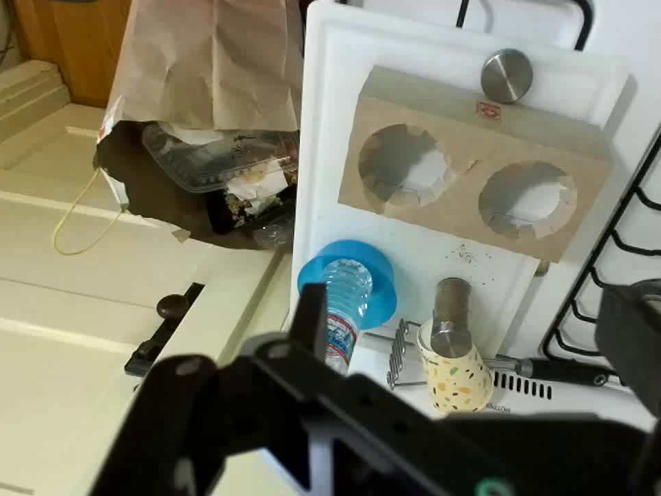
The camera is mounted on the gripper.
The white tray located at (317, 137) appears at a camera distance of 52.3 cm.
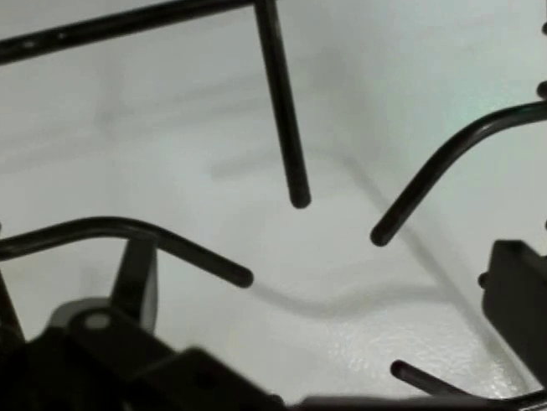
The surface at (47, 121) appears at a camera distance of 33.6 cm.
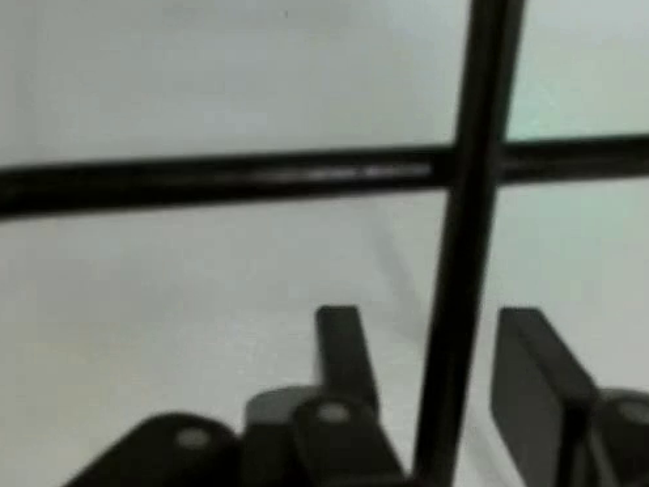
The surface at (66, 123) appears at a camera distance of 28.2 cm.
